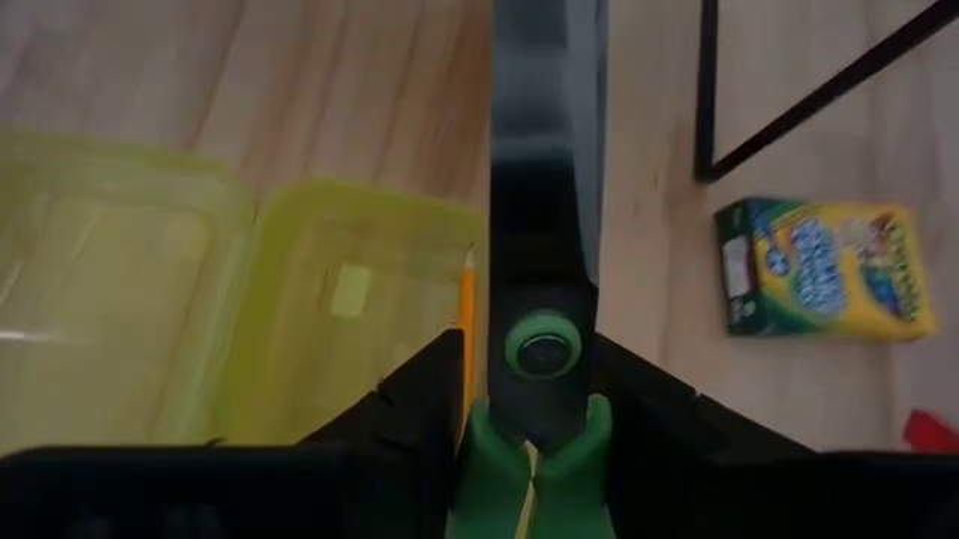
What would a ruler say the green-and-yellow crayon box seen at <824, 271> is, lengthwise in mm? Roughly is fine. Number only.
108
